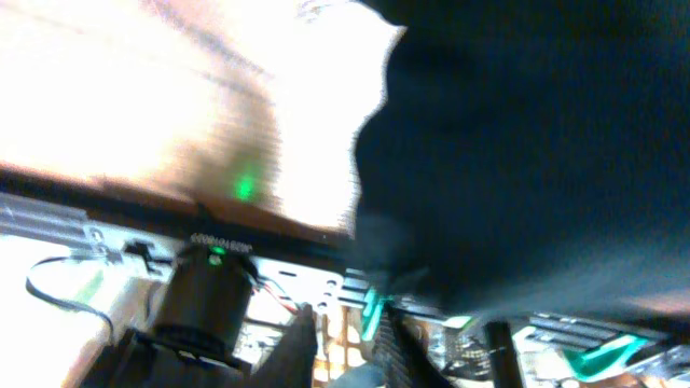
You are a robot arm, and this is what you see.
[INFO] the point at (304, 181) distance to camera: 0.240 metres
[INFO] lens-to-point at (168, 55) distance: 0.184 metres
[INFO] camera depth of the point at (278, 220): 0.271 metres
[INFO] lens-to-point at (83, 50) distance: 0.185 metres
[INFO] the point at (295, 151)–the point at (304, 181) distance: 0.026 metres
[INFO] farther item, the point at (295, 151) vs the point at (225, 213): The point at (225, 213)
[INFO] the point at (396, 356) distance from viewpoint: 0.081 metres
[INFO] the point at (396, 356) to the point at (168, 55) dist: 0.185 metres
